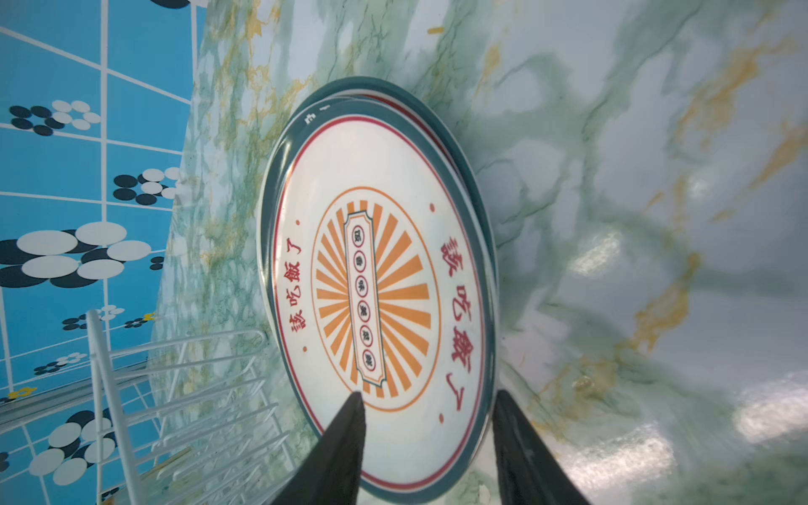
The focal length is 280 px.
Q1. What tool-frame translation puts the tip on the top plate near [377, 274] in metres? No need to be exact.
A1. Left by 0.03 m, up by 0.00 m, forward by 0.07 m.

